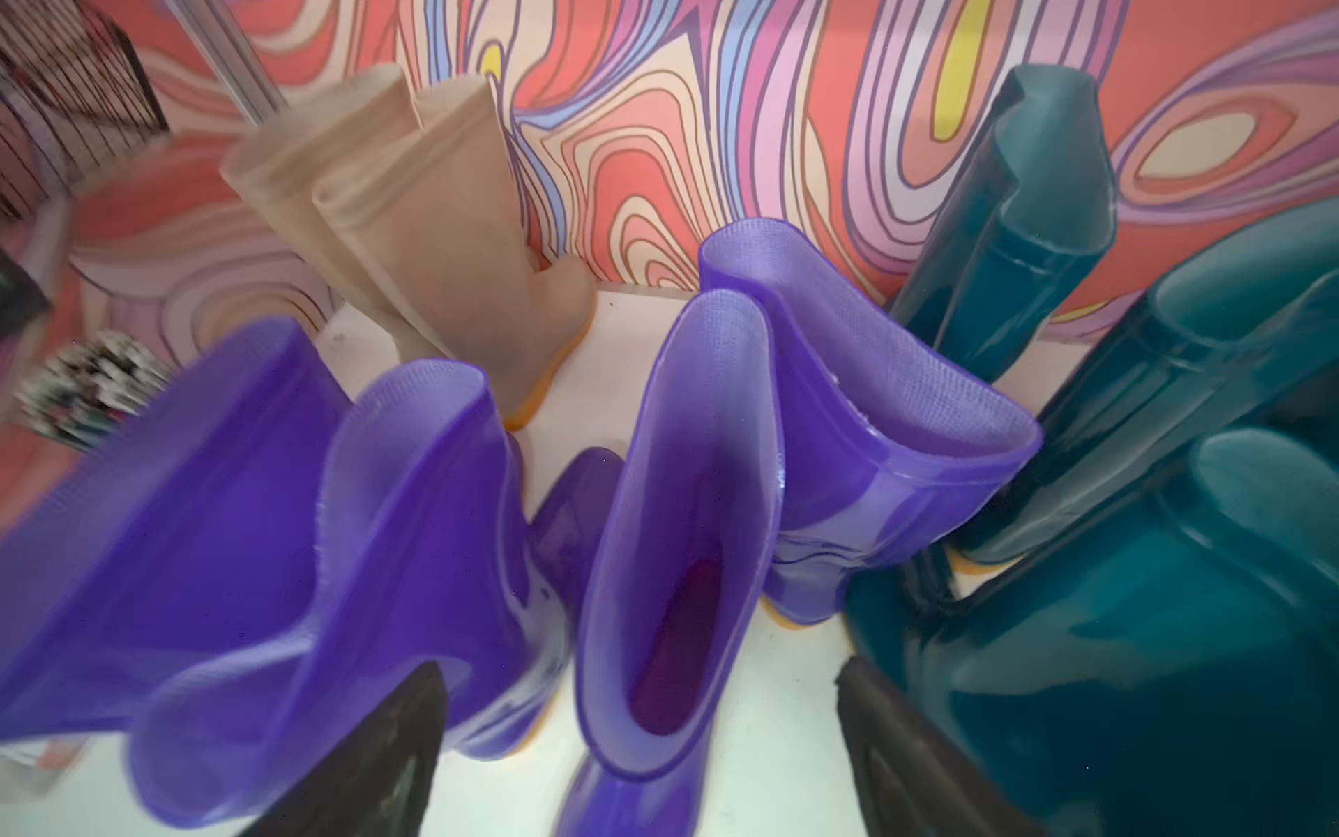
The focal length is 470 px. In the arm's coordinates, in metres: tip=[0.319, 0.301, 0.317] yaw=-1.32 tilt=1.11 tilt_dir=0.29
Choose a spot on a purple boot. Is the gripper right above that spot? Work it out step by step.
Purple boot: pixel (434, 588)
Going straight down, the gripper lands at: (661, 715)
Error right in the picture ≈ -0.093 m
Error up in the picture ≈ 0.045 m
Picture right, in the arm's axes = (cos(yaw), sin(yaw)) = (cos(-1.32), sin(-1.32)) = (0.248, -0.969)
Picture up, in the arm's axes = (-sin(yaw), cos(yaw)) = (0.969, 0.248)
Move = error right · picture right + error up · picture up = -0.093 · (0.248, -0.969) + 0.045 · (0.969, 0.248) = (0.021, 0.101) m
New position = tip + move = (0.319, 0.301) + (0.021, 0.101) = (0.340, 0.402) m
Distance to move = √(0.021² + 0.101²) = 0.103 m
Lined up (within 0.02 m)? 0.103 ≥ 0.02, so no
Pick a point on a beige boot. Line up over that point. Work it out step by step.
Beige boot: pixel (420, 207)
Going straight down, the gripper lands at: (661, 715)
Error right in the picture ≈ -0.163 m
Error up in the picture ≈ 0.286 m
Picture right, in the arm's axes = (cos(yaw), sin(yaw)) = (cos(-1.32), sin(-1.32)) = (0.248, -0.969)
Picture up, in the arm's axes = (-sin(yaw), cos(yaw)) = (0.969, 0.248)
Move = error right · picture right + error up · picture up = -0.163 · (0.248, -0.969) + 0.286 · (0.969, 0.248) = (0.237, 0.229) m
New position = tip + move = (0.319, 0.301) + (0.237, 0.229) = (0.556, 0.530) m
Distance to move = √(0.237² + 0.229²) = 0.330 m
Lined up before moving (within 0.02 m)? 0.330 ≥ 0.02, so no
